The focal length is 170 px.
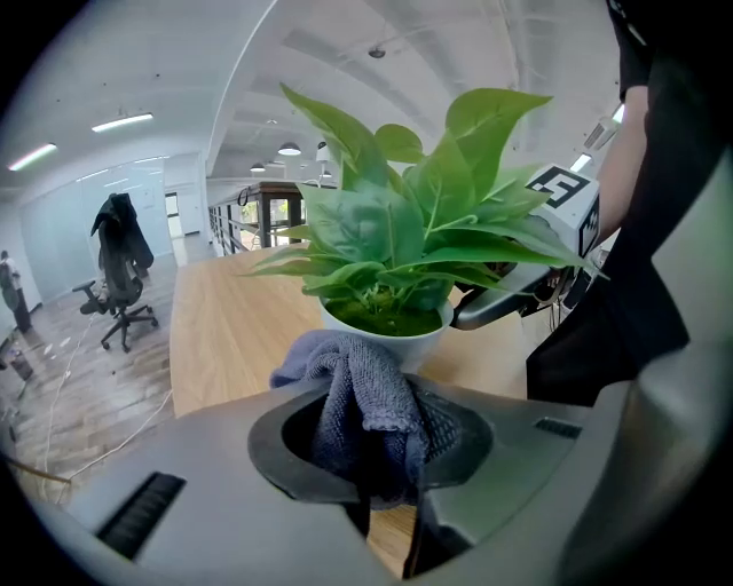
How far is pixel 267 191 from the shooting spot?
0.619 m

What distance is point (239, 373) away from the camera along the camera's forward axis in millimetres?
168

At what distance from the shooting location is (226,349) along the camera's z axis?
0.194 metres

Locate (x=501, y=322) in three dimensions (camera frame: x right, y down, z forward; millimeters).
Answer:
(299, 65, 318)

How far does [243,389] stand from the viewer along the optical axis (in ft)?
0.498

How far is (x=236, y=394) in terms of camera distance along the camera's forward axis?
5.71 inches

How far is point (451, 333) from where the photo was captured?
11.18 inches

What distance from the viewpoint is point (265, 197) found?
0.621 meters

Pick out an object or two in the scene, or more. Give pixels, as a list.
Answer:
- office chair (120, 282)
- small white pot (404, 340)
- bunched blue-grey cloth (360, 394)

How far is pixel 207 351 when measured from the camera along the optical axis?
183 millimetres
